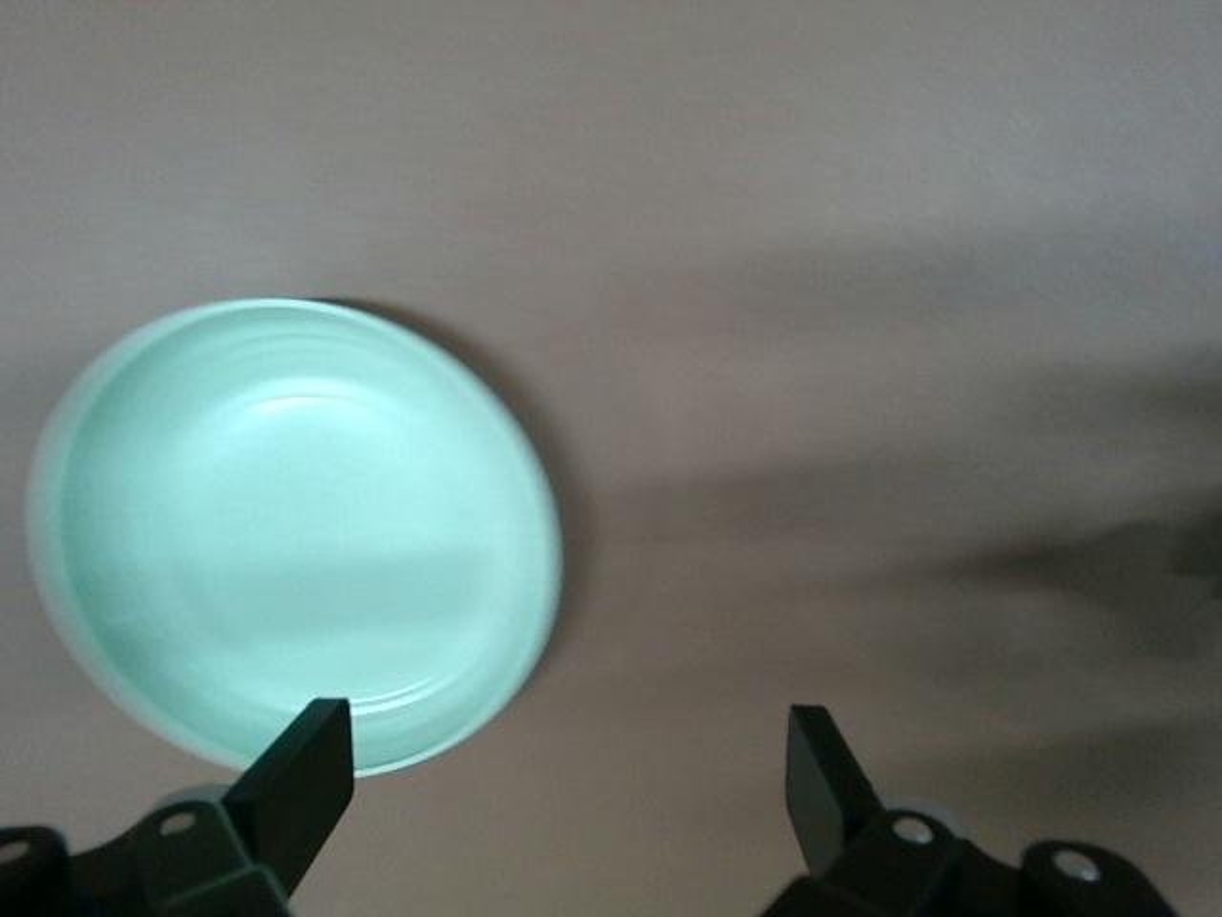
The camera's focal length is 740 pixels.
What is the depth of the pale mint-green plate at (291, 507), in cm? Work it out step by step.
Physical size ~ 20.5 cm
Edge pixels: (30, 519), (557, 551)
Size in pixels = sqrt((557 - 30)**2 + (551 - 519)**2) = 528 px
Distance from the camera = focal length * physical size / size in pixels = 740 * 20.5 / 528 = 28.7 cm
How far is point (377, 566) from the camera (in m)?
0.311
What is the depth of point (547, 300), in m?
0.291
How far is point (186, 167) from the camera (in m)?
0.275
